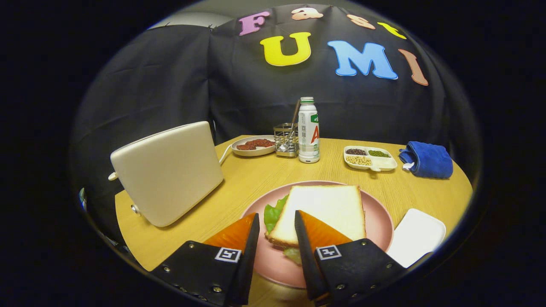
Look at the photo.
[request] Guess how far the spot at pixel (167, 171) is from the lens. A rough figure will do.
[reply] I'd say 17 cm.
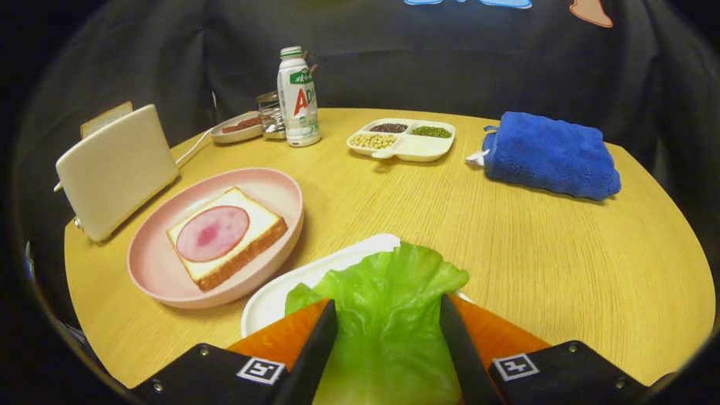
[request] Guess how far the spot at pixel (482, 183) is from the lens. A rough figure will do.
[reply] I'd say 30 cm.
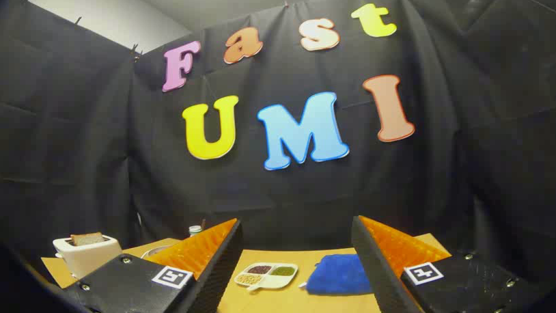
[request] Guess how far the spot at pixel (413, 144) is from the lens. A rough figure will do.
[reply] I'd say 77 cm.
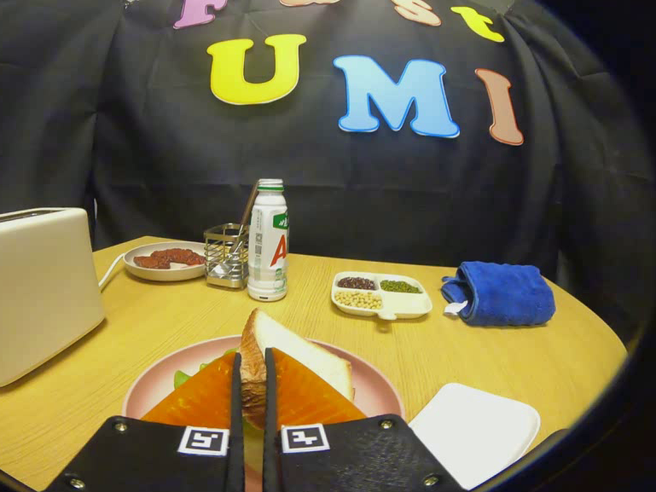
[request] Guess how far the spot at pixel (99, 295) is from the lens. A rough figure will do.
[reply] I'd say 23 cm.
